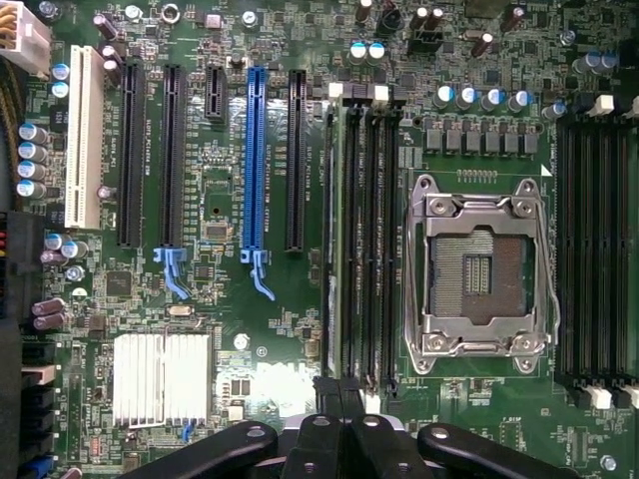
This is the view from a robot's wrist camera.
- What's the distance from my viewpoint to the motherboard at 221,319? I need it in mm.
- About 200 mm.
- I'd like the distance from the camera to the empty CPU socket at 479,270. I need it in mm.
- About 207 mm.
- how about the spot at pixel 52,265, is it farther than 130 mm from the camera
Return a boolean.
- True
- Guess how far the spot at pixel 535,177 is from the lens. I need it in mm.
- About 212 mm.
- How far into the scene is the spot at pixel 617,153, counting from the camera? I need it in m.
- About 0.211 m.
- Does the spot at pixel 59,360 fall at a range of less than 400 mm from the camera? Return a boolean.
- True
